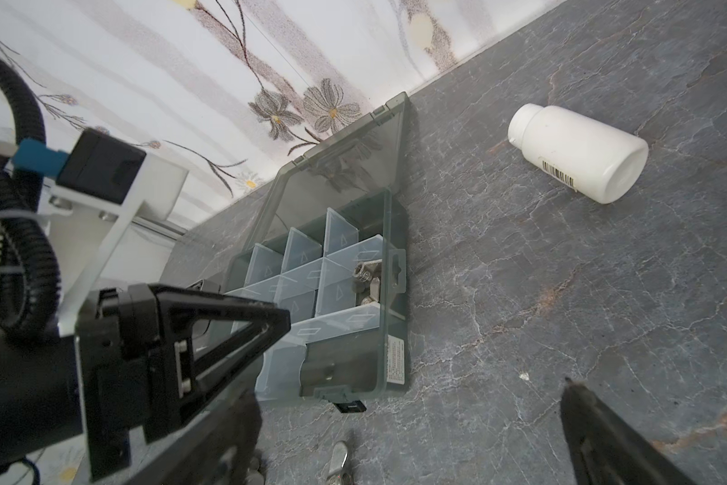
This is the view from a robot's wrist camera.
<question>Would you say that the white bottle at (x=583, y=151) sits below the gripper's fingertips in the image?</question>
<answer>no</answer>
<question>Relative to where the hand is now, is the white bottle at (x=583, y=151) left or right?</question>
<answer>right</answer>
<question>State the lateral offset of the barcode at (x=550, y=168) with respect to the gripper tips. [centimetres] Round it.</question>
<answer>right 12 centimetres</answer>
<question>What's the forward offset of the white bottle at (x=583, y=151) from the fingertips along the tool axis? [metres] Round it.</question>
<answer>roughly 0.17 metres</answer>
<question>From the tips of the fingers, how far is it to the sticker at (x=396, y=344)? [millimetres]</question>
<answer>roughly 183 millimetres</answer>
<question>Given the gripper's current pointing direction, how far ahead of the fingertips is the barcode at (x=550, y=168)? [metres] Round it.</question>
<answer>roughly 0.19 metres</answer>
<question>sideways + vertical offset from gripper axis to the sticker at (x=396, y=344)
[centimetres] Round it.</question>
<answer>left 1 centimetre, down 12 centimetres</answer>
